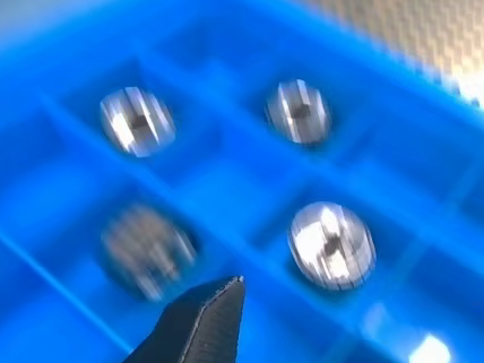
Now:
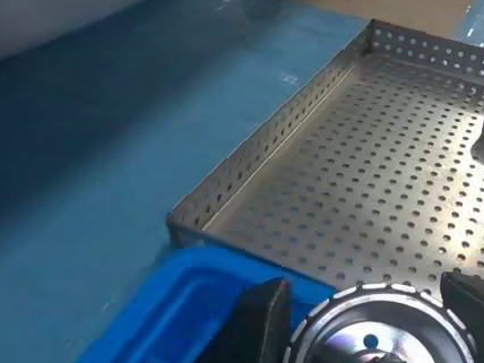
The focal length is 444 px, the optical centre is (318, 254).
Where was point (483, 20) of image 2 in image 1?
out of view
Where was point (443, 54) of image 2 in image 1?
out of view
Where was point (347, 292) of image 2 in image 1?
moved
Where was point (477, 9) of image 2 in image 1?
out of view
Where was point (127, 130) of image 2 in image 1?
out of view
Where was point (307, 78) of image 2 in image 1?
out of view
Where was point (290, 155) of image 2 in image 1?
out of view
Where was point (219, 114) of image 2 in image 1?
out of view
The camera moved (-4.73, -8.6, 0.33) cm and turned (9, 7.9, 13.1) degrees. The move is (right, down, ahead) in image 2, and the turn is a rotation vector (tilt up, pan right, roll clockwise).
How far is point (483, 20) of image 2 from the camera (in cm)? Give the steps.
Match in image 1: out of view, so can't triangulate
Estimated depth ≈ 62.4 cm
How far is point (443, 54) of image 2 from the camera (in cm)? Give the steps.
Match in image 1: out of view, so can't triangulate
Estimated depth ≈ 51.4 cm
